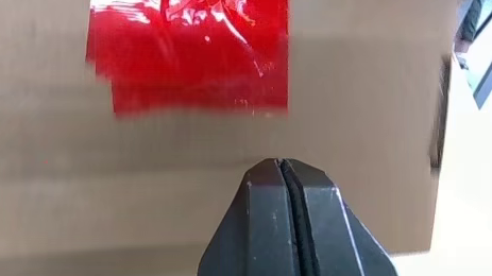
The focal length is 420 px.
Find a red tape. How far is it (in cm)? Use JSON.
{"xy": [189, 18], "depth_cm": 8.9}
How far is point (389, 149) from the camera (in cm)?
11.3
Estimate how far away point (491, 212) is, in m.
0.22
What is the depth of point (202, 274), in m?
0.07
